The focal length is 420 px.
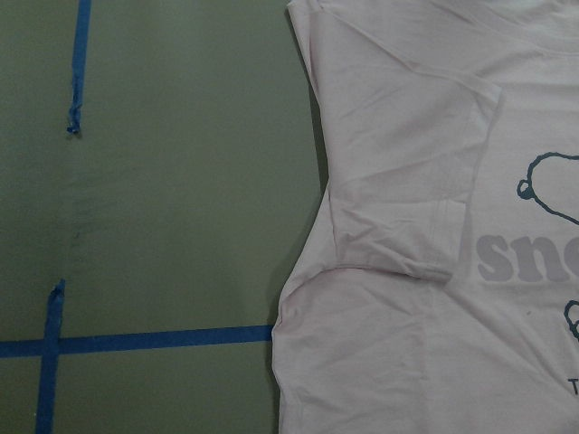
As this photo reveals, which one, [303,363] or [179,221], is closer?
[303,363]

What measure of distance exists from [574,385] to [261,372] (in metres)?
0.212

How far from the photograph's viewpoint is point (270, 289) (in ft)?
0.941

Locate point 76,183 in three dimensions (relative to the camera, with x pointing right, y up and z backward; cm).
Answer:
(-15.1, 2.6, -29.7)

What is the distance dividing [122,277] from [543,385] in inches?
11.44

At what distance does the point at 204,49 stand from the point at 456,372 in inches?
11.99

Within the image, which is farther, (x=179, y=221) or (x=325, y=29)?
(x=325, y=29)

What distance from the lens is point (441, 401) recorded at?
0.273 m

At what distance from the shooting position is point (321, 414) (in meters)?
0.264

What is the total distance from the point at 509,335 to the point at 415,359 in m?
0.069

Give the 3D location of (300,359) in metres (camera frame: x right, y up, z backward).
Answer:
(0.007, -0.091, -0.272)

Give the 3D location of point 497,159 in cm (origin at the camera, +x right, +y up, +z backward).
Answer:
(16.3, 4.7, -33.1)

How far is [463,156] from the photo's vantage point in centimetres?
32.9

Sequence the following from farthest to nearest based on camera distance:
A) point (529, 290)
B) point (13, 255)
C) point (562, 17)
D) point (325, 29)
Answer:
point (562, 17), point (325, 29), point (529, 290), point (13, 255)

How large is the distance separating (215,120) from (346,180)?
0.109m

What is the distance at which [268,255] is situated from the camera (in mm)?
294

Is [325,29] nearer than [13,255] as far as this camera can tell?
No

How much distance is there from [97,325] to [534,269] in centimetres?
30.4

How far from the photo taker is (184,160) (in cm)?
30.9

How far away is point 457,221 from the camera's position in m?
0.311

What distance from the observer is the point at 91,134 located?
1.014 feet

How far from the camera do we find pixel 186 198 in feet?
0.986

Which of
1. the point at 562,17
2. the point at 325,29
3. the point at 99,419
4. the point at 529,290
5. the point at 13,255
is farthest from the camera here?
the point at 562,17
